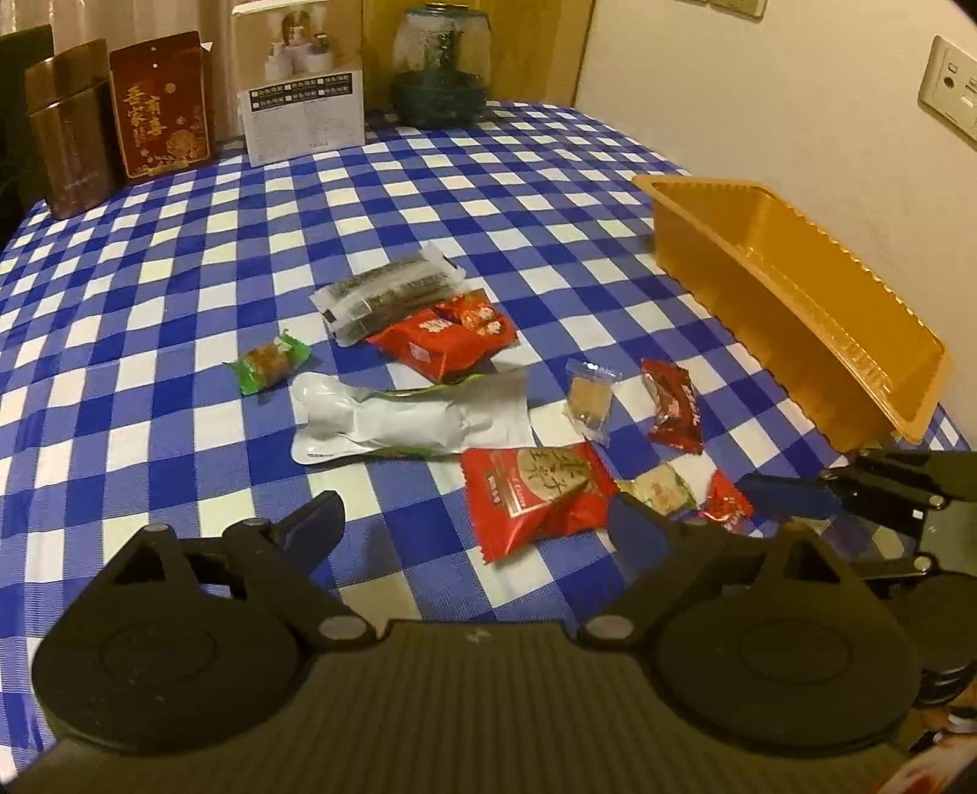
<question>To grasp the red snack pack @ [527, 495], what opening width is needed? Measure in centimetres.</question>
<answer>approximately 3.9 cm</answer>
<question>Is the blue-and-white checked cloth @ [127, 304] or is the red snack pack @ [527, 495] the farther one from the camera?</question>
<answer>the blue-and-white checked cloth</answer>
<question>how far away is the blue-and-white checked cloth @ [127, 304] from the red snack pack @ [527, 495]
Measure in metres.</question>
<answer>approximately 0.297 m</answer>
